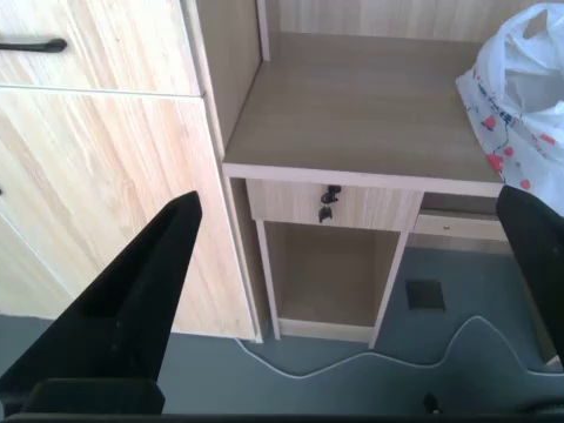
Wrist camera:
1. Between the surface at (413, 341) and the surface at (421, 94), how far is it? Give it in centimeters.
Close to 64.5 cm.
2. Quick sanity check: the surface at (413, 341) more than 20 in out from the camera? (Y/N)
Y
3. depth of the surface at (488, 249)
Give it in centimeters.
Roughly 113.3 cm from the viewpoint.
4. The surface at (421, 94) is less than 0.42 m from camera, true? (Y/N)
N
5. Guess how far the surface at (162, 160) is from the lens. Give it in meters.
Estimated at 0.563 m.
